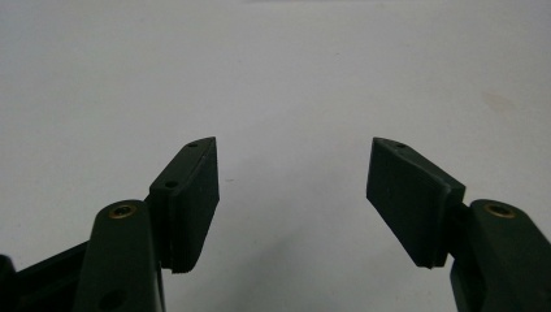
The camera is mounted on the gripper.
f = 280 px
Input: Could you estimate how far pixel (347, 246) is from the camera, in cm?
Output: 14.0 cm.
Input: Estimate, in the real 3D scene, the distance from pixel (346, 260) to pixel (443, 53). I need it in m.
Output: 0.194 m.
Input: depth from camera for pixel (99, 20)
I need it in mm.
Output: 243 mm.
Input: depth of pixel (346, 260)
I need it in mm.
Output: 136 mm.
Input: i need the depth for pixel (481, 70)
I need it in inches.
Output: 8.7 in.
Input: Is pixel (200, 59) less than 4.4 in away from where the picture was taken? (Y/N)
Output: N.
